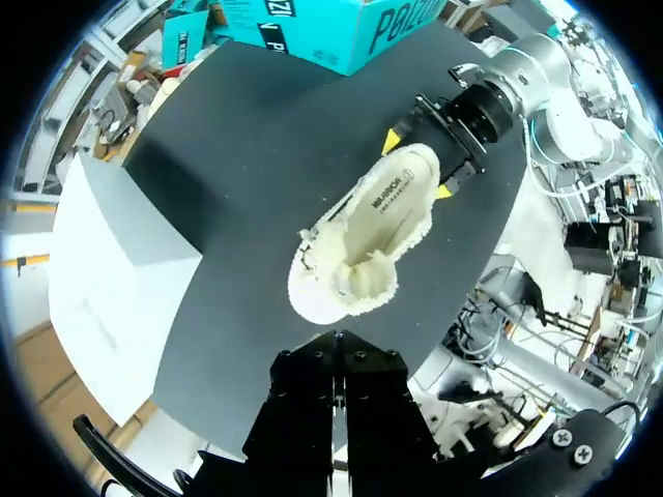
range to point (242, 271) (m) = 0.278
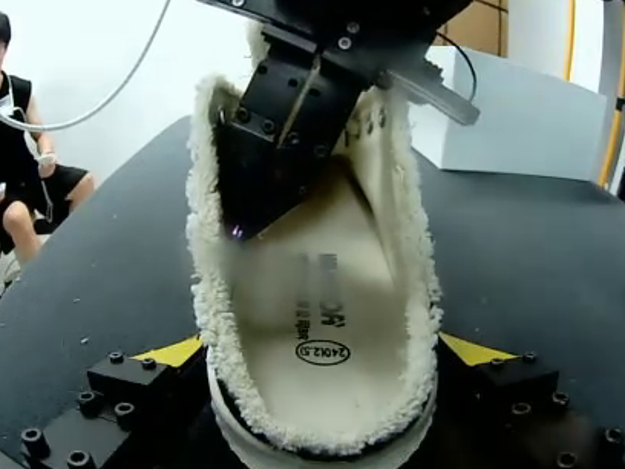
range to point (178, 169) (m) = 0.330
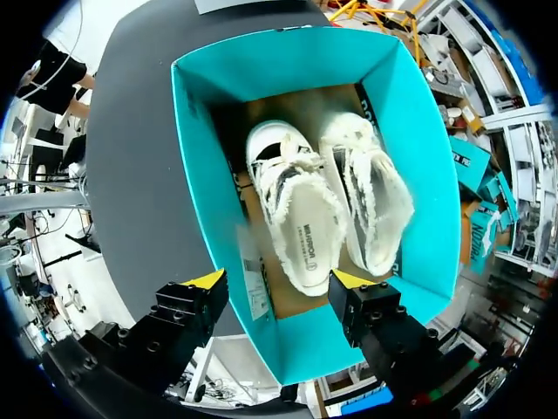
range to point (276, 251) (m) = 0.189
